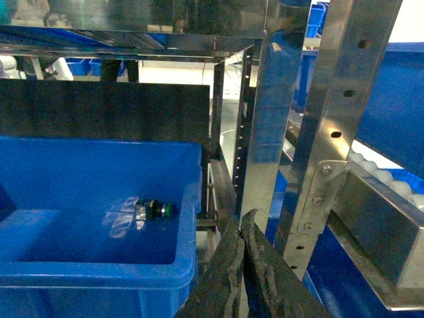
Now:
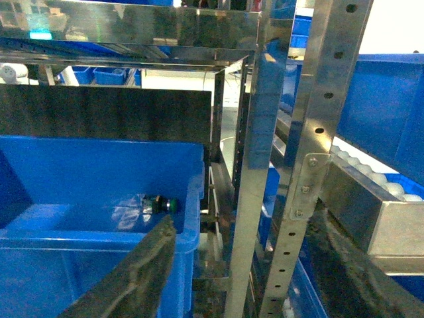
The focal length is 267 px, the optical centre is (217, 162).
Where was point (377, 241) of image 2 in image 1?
[410, 273]
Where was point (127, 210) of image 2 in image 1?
[119, 216]
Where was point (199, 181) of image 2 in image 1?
[195, 191]
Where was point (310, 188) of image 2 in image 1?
[322, 199]
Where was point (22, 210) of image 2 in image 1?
[4, 216]
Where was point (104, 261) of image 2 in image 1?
[79, 296]
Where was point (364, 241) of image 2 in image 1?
[391, 268]
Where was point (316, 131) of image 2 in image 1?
[332, 135]
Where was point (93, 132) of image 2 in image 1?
[80, 132]
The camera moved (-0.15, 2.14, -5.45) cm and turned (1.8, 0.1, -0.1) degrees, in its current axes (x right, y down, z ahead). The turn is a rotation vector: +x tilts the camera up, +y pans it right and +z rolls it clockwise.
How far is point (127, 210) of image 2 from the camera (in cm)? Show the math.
Match in image 1: (119, 216)
Lens distortion: small
With the camera's turn undone = (119, 216) rotated by (-1.8, -0.1, 0.1) degrees = (118, 225)
Shift in y = 225 - 210 = 15 px
Pixels from centre = 225 - 162 = 63 px
Depth = (focal length * move down - pixels from centre * move ahead) / shift = (267 * 2.14 - 63 * (-5.45)) / 15 = (571.38 - (-343.35)) / 15 = 914.73 / 15 = 61.0 cm
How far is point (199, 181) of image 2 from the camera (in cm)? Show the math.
Match in image 1: (195, 191)
Lens distortion: small
With the camera's turn undone = (195, 191) rotated by (-1.8, -0.1, 0.1) degrees = (194, 199)
Shift in y = 199 - 181 = 18 px
Pixels from centre = 199 - 162 = 37 px
Depth = (focal length * move down - pixels from centre * move ahead) / shift = (267 * 2.14 - 37 * (-5.45)) / 18 = (571.38 - (-201.65)) / 18 = 773.03 / 18 = 42.9 cm
